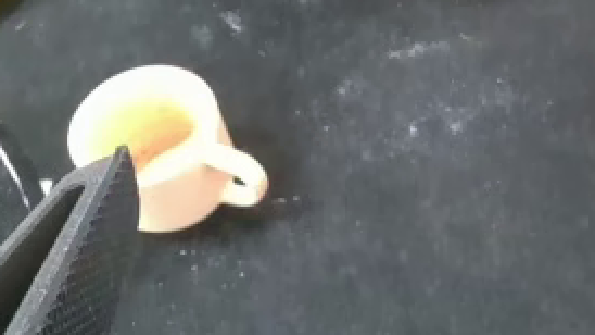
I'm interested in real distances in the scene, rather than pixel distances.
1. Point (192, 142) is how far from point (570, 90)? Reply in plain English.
153 mm or so.
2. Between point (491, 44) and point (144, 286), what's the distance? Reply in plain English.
I'd say 177 mm.
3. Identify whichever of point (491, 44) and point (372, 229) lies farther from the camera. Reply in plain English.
Point (491, 44) lies farther out.
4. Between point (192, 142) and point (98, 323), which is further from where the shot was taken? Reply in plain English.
That would be point (192, 142).
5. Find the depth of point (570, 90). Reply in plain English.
Approximately 285 mm.
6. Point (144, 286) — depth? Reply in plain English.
Depth: 267 mm.
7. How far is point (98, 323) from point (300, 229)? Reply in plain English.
They're about 167 mm apart.
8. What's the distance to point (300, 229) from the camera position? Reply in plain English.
The camera is 269 mm from point (300, 229).
